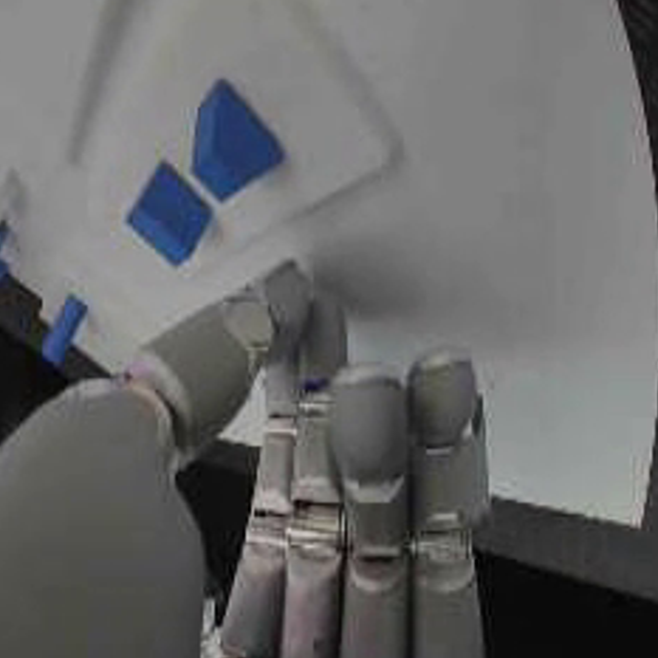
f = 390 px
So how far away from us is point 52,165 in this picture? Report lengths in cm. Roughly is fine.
13 centimetres
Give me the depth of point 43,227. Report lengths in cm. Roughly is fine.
18 centimetres
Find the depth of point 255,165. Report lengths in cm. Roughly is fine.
9 centimetres
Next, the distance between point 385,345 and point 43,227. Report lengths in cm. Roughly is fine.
19 centimetres
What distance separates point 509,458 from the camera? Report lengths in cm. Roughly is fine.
17 centimetres
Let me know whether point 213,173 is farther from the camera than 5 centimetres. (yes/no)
Yes
